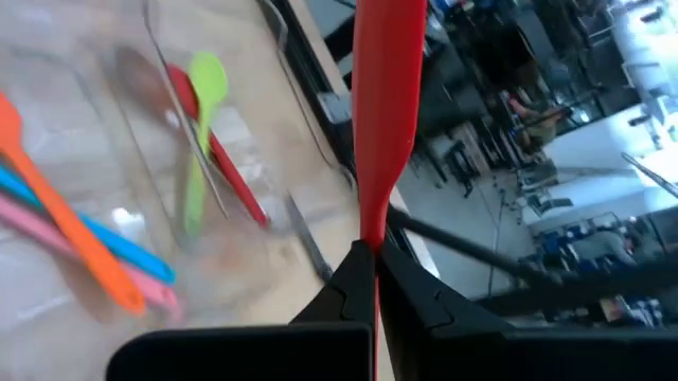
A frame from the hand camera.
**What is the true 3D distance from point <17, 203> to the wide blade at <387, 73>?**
26.3 cm

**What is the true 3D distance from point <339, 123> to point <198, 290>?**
38.6 cm

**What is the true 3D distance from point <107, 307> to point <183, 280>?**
6.3 cm

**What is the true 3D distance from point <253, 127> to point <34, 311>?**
30.0 cm

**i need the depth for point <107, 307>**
24.6 cm

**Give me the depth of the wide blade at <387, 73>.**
8.9 cm

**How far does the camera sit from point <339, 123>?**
60.6 cm

